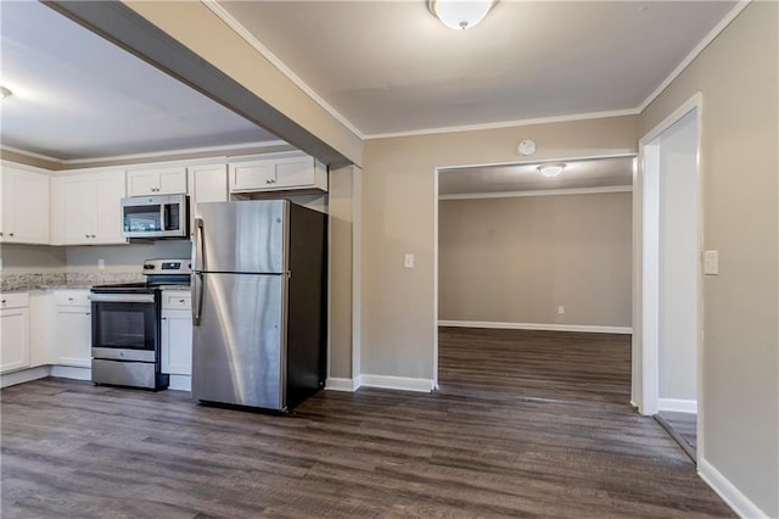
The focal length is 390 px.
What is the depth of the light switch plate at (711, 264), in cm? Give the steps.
Endpoints: (710, 250), (711, 275)
Physical span ≈ 13.2 cm
Span in pixels = √((711 − 710)² + (275 − 250)²) = 25 px
Distance = focal length × physical span ÷ span in pixels = 390 × 13.2 ÷ 25 = 205.9 cm
